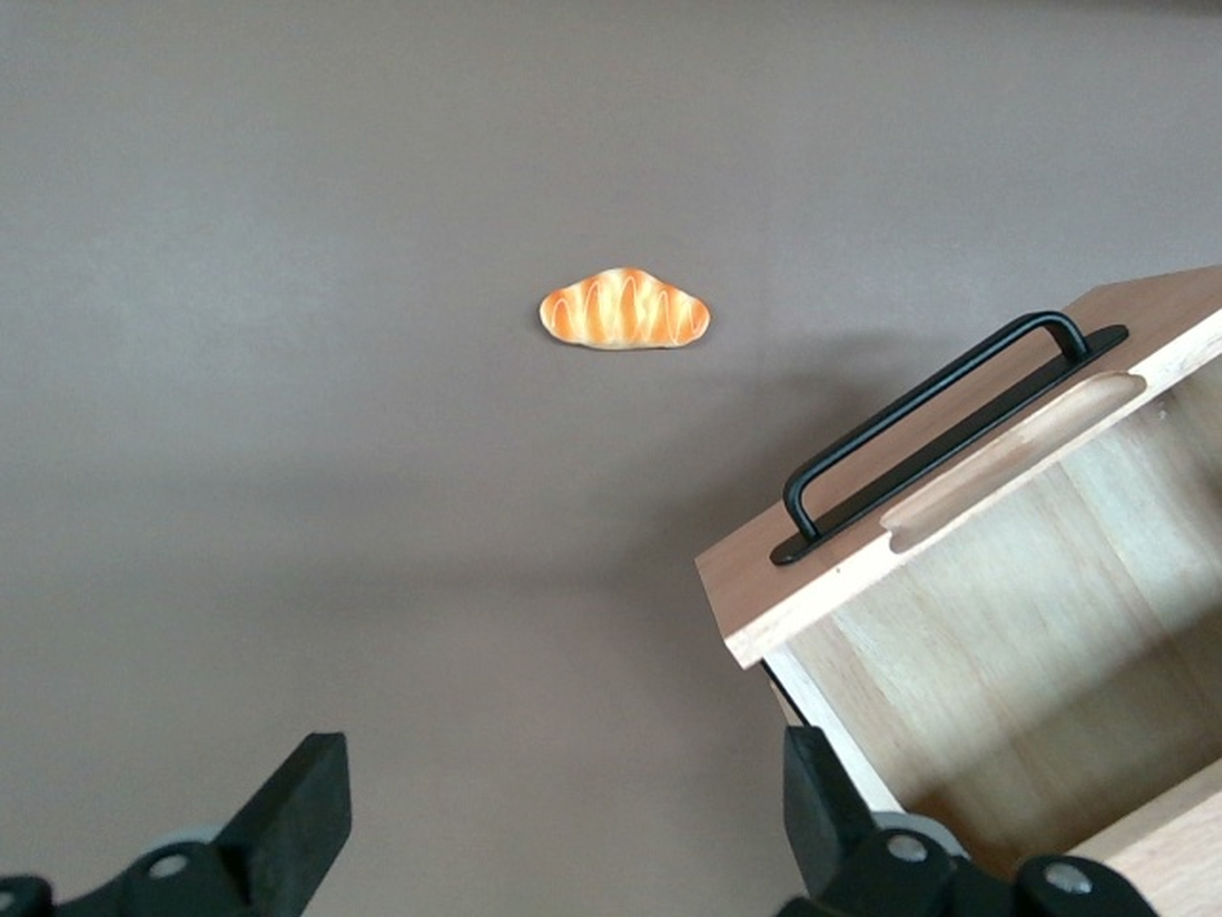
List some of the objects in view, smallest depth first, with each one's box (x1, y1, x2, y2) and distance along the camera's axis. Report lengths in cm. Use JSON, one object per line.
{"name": "wooden drawer", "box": [697, 267, 1222, 913], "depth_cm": 43.2}
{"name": "orange bread", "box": [540, 267, 710, 350], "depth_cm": 59.3}

